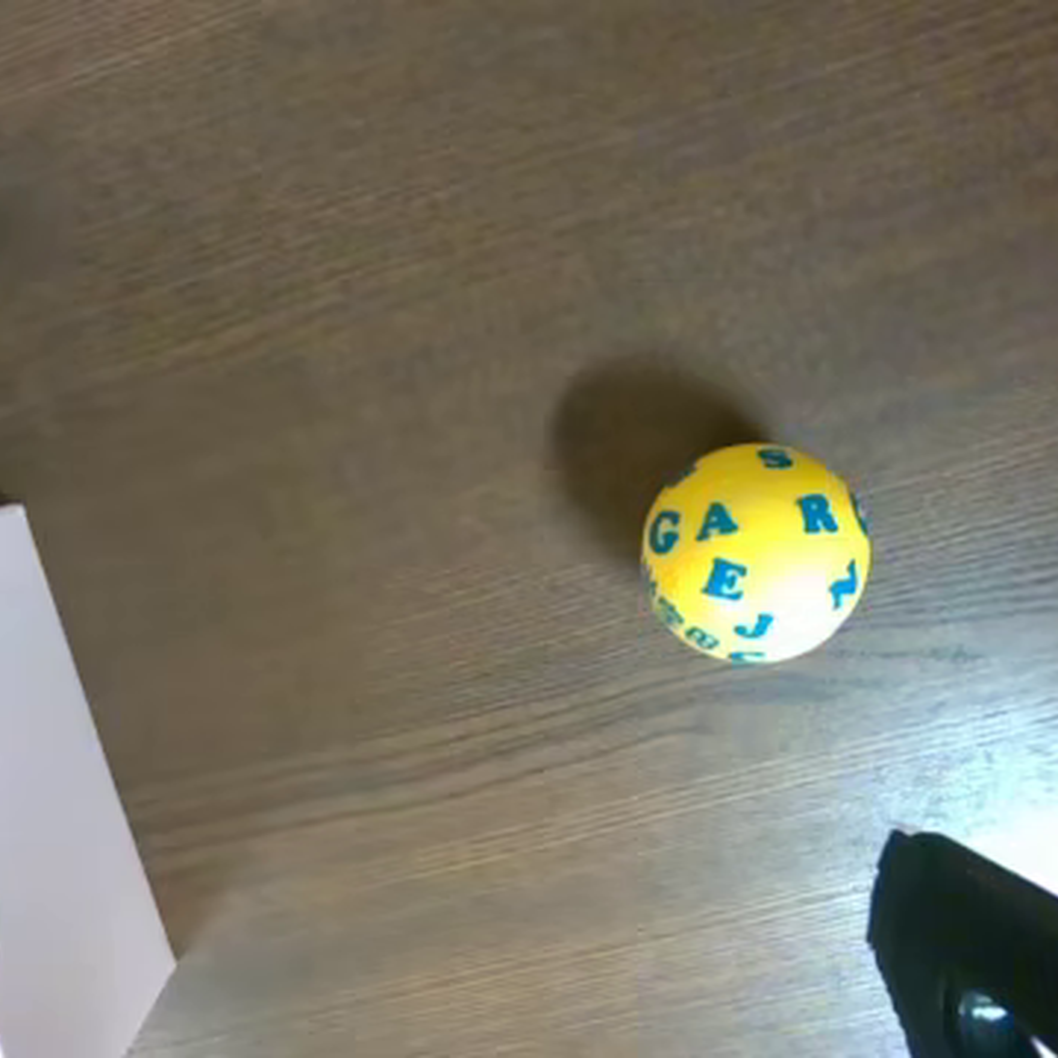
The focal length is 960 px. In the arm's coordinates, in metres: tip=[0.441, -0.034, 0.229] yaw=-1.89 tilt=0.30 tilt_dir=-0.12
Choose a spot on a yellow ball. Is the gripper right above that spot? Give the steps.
Yellow ball: pixel (753, 524)
Going straight down, the gripper lands at: (486, 537)
Offset right in the picture ≈ 0.075 m
Offset up in the picture ≈ 0.013 m
Picture right, in the arm's axes = (cos(yaw), sin(yaw)) = (cos(-1.89), sin(-1.89)) = (-0.314, -0.949)
Picture up, in the arm's axes = (-sin(yaw), cos(yaw)) = (0.949, -0.314)
Move = offset right × picture right + offset up × picture up = 0.075 × (-0.314, -0.949) + 0.013 × (0.949, -0.314) = (-0.011, -0.075) m
Goal = tip + move = (0.441, -0.034) + (-0.011, -0.075) = (0.430, -0.109) m
Length of the move = √((-0.011)² + (-0.075)²) = 0.076 m
Lined up (within 0.02 m)? 0.076 ≥ 0.02, so no
